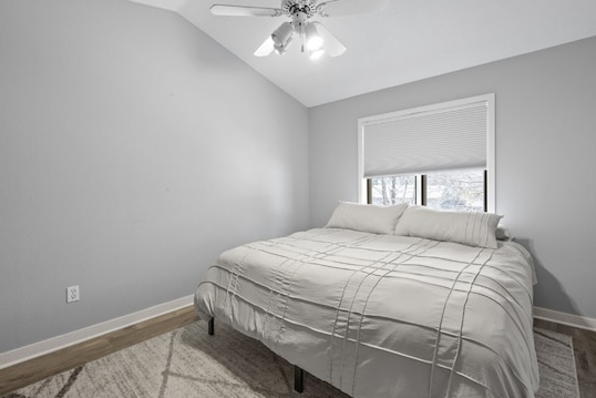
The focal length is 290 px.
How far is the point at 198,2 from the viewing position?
8.51 feet

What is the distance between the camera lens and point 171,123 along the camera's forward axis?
2752 mm

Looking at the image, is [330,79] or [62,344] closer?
[62,344]

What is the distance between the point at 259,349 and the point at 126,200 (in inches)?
63.0

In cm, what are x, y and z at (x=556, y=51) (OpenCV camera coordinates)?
(211, -120, 225)

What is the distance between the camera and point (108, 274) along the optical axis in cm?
241

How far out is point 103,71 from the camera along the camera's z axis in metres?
2.37

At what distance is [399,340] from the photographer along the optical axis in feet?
3.84

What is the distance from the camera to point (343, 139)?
3.75m

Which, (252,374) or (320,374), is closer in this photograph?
(320,374)

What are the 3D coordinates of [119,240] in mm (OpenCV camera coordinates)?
(-1428, 329, 2467)

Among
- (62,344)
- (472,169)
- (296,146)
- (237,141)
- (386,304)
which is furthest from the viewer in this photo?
(296,146)

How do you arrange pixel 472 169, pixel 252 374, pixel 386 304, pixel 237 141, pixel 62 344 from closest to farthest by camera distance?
1. pixel 386 304
2. pixel 252 374
3. pixel 62 344
4. pixel 472 169
5. pixel 237 141

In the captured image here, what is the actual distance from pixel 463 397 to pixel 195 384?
1397 mm

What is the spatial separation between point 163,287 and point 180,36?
7.60 ft

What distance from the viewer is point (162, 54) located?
2694 millimetres

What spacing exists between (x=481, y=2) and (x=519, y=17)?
0.33 m

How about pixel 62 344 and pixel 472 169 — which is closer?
pixel 62 344

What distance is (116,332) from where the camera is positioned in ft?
7.85

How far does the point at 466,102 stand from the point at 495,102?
242 millimetres

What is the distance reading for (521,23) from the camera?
6.99 feet

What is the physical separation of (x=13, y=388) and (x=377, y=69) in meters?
3.64

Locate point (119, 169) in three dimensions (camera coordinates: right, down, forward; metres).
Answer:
(-1.43, -0.24, 2.46)
